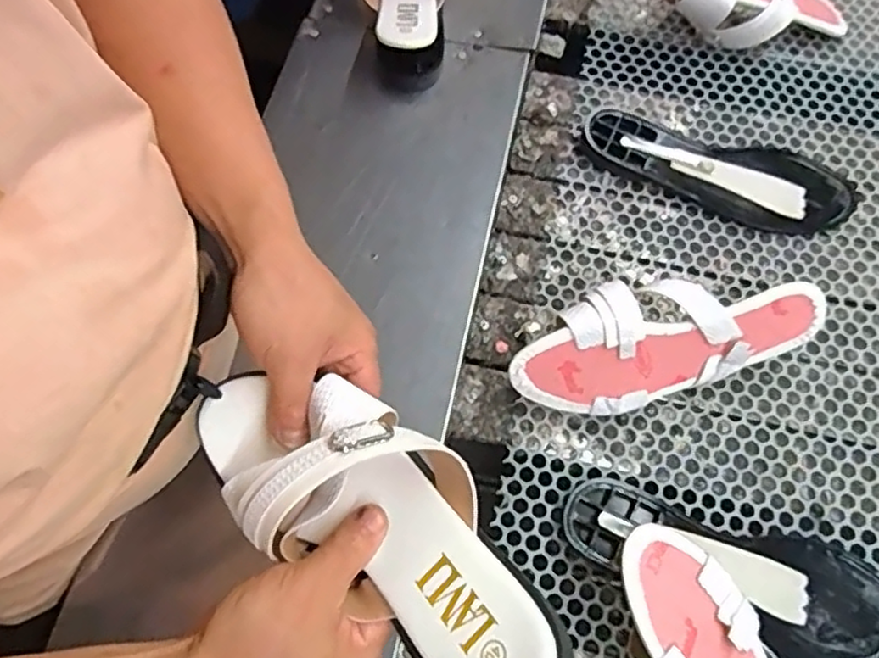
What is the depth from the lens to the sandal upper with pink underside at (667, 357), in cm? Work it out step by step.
Opposite edges: (514, 389), (815, 285)
Real span across the line of sight ≈ 25.4 cm
Apparent span = √((815 - 514)² + (389 - 285)²) = 318 px
Focal length ≈ 660 px
Depth = focal length · real span / apparent span = 660 · 25.4 / 318 = 52.7 cm
